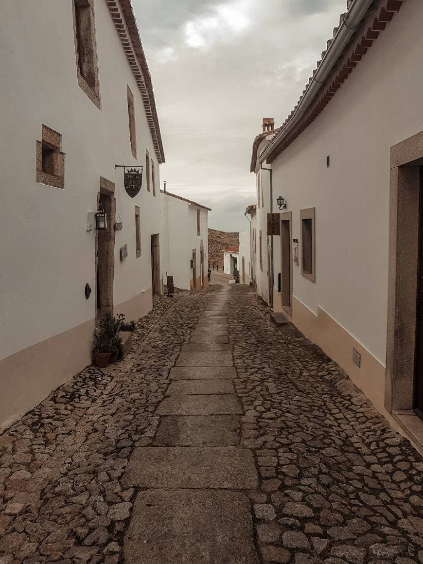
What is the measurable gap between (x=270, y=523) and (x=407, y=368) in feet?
6.50

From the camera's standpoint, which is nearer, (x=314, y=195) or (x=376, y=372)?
(x=376, y=372)

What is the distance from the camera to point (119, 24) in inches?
323

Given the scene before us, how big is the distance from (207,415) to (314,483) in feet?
4.92

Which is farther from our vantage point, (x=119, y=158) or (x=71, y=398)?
(x=119, y=158)

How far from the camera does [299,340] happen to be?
25.5ft

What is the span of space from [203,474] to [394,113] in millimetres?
3490

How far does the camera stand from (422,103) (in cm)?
329

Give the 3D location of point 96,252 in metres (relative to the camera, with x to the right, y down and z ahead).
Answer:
(-1.77, -0.46, 6.65)

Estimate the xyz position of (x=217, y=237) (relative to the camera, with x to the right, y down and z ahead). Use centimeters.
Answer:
(60, -482, 4603)

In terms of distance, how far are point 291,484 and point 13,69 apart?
14.2 feet

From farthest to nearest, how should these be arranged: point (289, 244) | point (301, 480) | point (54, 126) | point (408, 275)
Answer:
point (289, 244), point (54, 126), point (408, 275), point (301, 480)

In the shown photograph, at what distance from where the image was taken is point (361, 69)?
15.4 ft

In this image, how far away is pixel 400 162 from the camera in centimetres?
369

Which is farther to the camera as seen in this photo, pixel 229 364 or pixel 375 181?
pixel 229 364

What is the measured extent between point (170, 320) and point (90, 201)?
4605 millimetres

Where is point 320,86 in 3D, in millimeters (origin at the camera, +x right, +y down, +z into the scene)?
(1499, -2693, 5922)

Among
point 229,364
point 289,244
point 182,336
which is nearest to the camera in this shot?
point 229,364

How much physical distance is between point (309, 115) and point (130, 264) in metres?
4.74

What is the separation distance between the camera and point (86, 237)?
241 inches

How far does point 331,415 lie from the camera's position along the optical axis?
14.8ft

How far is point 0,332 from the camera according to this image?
3.82 metres

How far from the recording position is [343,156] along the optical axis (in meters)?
5.47
